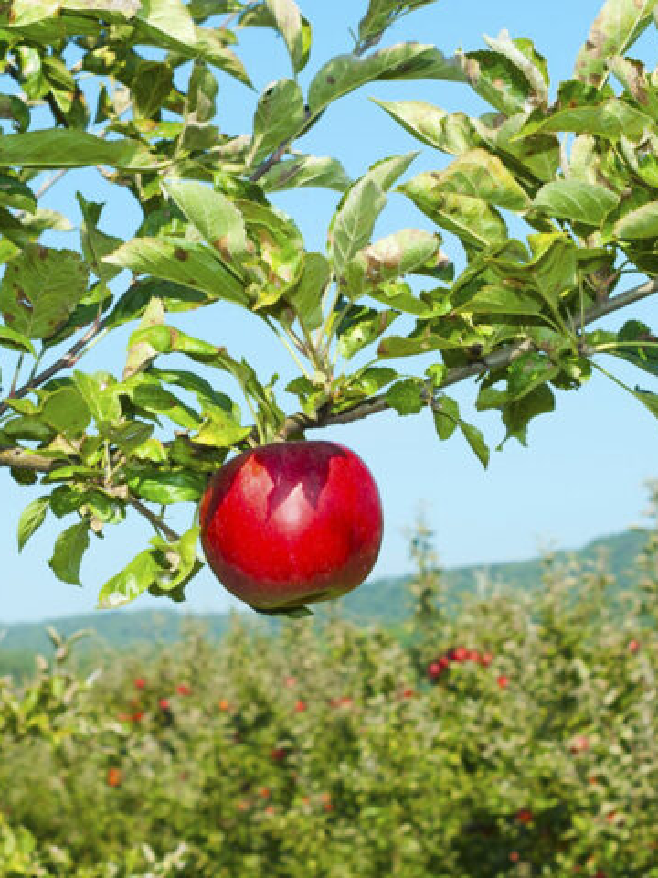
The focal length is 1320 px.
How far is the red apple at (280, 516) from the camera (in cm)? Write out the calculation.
Edges: (198, 526), (384, 526)
Actual span: about 20.7 cm
Span in the image = 384 - 198 = 186 px
Distance from the camera = focal length * actual span / span in the image = 1320 * 20.7 / 186 = 146.9 cm
